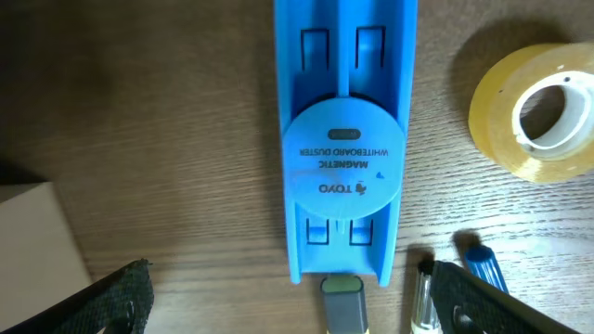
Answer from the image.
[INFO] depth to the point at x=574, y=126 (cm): 12.6
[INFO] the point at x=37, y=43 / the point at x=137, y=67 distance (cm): 5.1
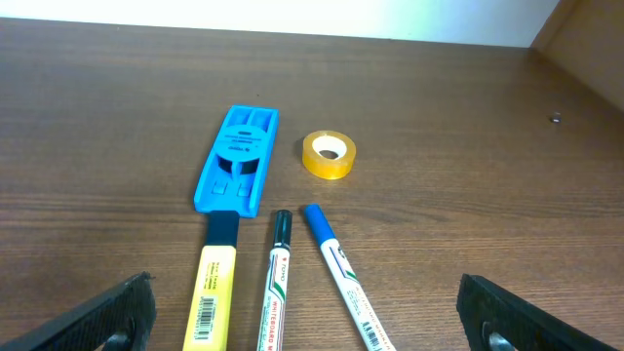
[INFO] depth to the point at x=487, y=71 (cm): 53.8
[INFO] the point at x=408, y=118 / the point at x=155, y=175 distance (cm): 30.5
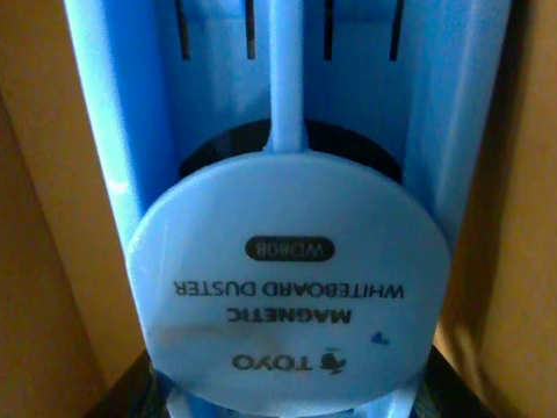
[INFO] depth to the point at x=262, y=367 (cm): 6.4
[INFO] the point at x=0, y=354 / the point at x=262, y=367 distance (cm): 11.1
